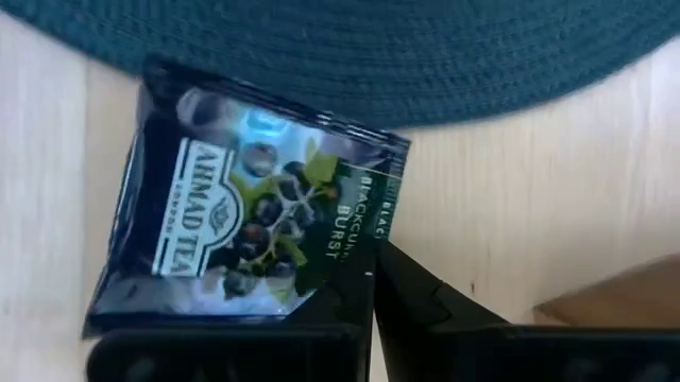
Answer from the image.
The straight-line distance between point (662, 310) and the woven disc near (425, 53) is 112 mm.
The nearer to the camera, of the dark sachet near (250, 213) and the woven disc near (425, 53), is the dark sachet.
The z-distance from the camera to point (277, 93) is 106 mm.
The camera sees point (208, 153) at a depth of 83 mm.
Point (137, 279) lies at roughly 81 mm from the camera.
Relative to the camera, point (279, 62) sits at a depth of 106 mm.
